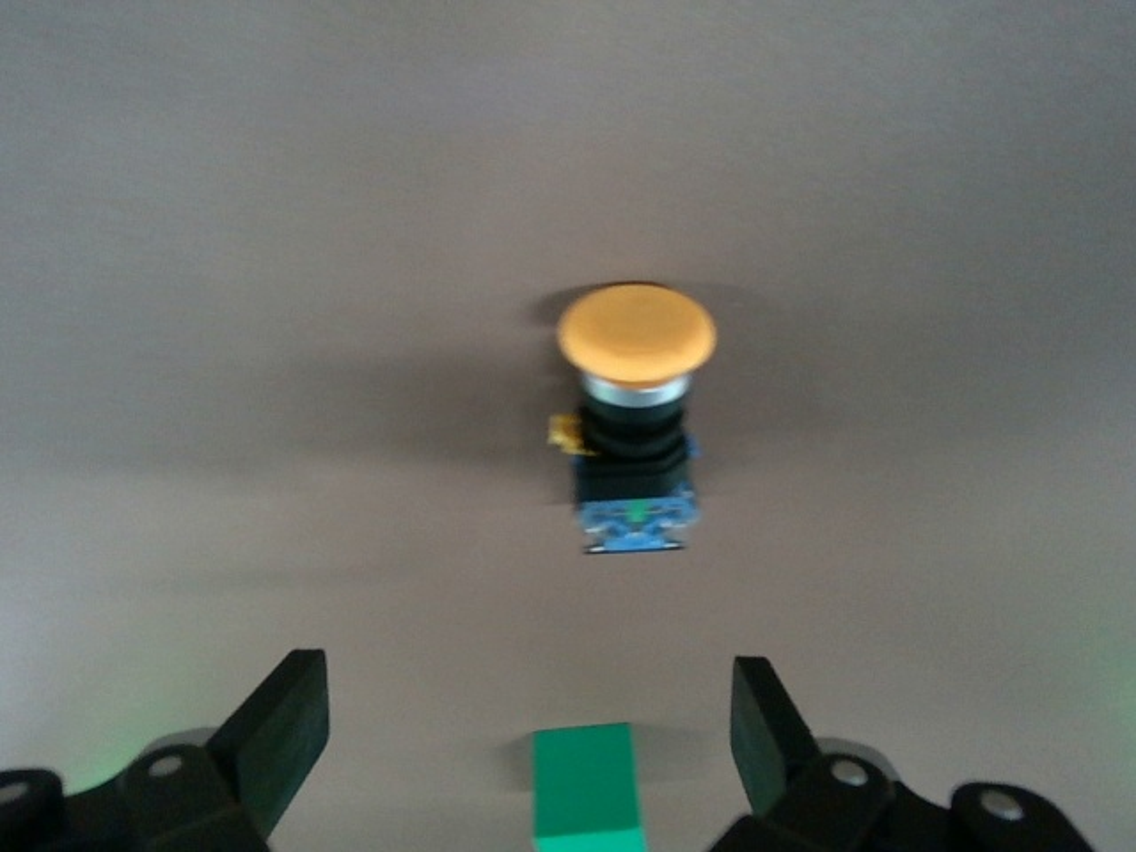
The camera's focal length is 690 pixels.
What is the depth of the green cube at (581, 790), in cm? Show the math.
Physical size: about 4.9 cm
Opposite edges: (532, 794), (637, 786)
Size in the image = sqrt((637 - 532)^2 + (794 - 786)^2) = 105 px
Distance = focal length * physical size / size in the image = 690 * 4.9 / 105 = 32.2 cm
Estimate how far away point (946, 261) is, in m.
0.188
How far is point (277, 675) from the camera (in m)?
0.135
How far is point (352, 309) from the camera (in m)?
0.191
